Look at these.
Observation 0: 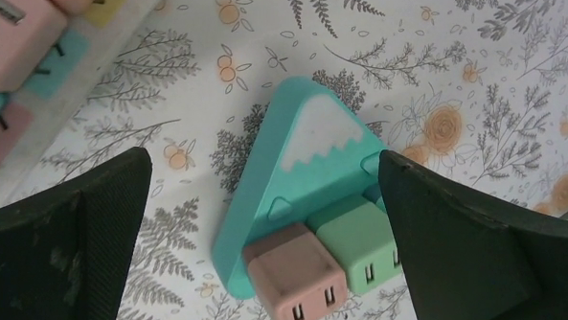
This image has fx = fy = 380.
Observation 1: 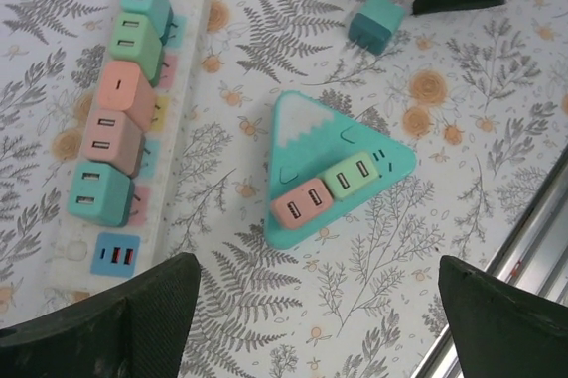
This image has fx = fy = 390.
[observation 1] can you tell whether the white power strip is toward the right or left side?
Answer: Left.
